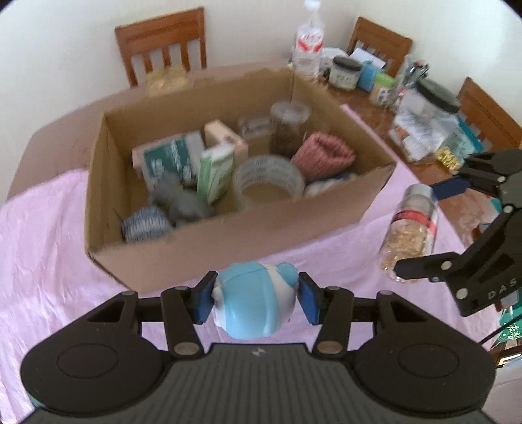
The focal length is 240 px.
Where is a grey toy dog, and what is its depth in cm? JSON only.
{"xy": [182, 205], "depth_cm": 23.9}
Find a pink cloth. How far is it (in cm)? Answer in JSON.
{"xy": [58, 261], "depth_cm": 23.5}
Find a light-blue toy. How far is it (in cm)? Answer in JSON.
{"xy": [253, 295], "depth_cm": 11.4}
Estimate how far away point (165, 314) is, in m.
0.08
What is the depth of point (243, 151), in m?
0.30
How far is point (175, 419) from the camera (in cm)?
3.4
